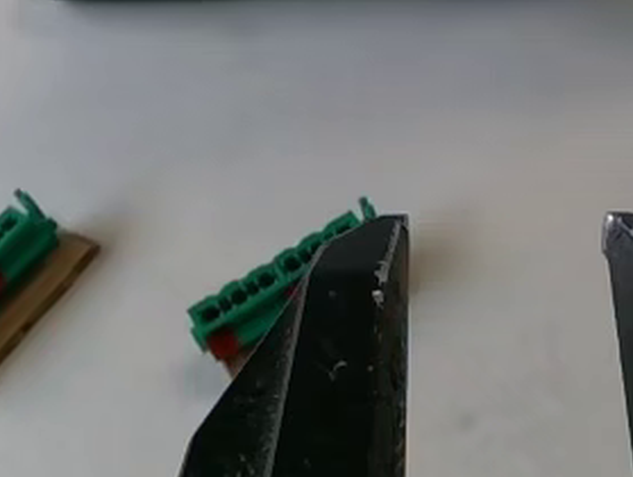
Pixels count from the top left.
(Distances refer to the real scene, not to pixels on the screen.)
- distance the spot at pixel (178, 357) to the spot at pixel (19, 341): 4 centimetres.
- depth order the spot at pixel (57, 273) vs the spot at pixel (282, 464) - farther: The spot at pixel (57, 273).
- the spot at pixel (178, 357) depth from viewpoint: 22 centimetres.
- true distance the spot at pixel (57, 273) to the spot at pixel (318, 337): 18 centimetres.
